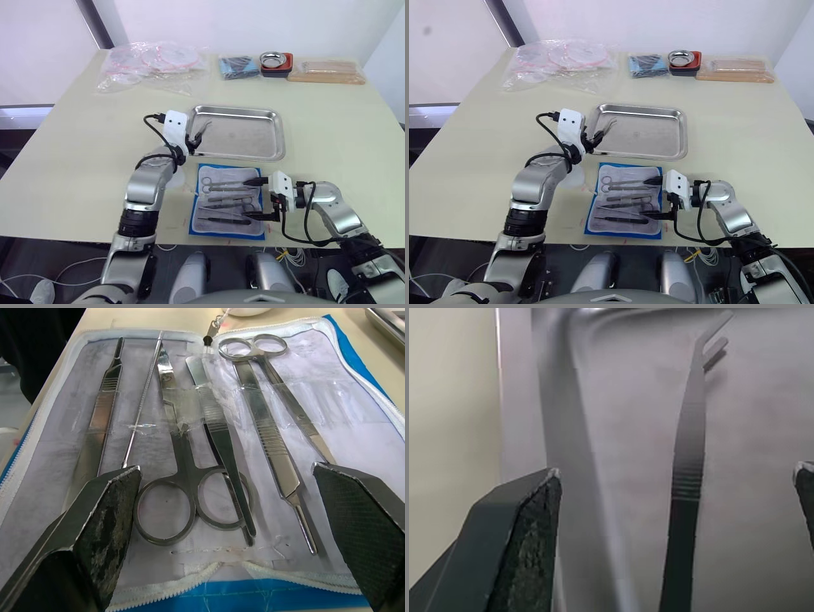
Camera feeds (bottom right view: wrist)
Input: the tweezers at (686,497) or the point at (548,311) nearer to camera
Output: tweezers at (686,497)
Input: Is the point at (517,577) nearer than 15 centimeters to the camera or not?
Output: Yes.
Input: In this picture, how far from the camera is the point at (531,381) in centimeters? No need to be exact.
Output: 17
Input: How far does the camera sit from the point at (725,470) in centimeters? No need to be exact.
Output: 17
Input: With the point at (506,497) as zero, what's the depth of the point at (801,398) in centimeters? No need to be exact.
Output: 10
Input: Distance of the point at (755,419) from the lens in centimeters? No need to be exact.
Output: 18
